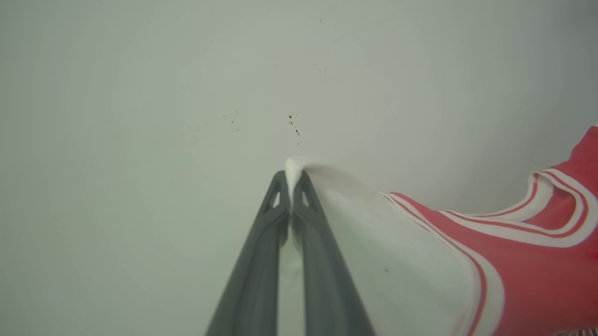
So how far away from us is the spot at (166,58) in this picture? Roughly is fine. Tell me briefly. The spot at (166,58) sits about 375 mm away.
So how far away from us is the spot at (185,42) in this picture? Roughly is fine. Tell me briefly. The spot at (185,42) sits about 378 mm away.
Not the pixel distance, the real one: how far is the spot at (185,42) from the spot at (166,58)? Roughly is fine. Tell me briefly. Around 41 mm, point to point.
